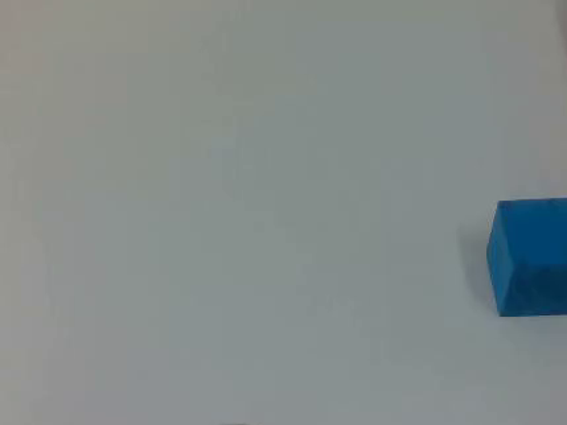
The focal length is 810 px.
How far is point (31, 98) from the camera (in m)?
0.633
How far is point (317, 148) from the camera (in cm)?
58.1
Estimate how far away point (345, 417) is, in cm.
44.0
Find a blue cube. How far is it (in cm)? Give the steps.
Position in the image: (543, 252)
Endpoints: (543, 200), (548, 315)
Size in the image = sqrt((548 - 543)^2 + (315 - 200)^2) = 115 px
Actual size ≈ 6.7 cm
Depth = focal length * actual size / size in the image = 810 * 6.7 / 115 = 47.2 cm
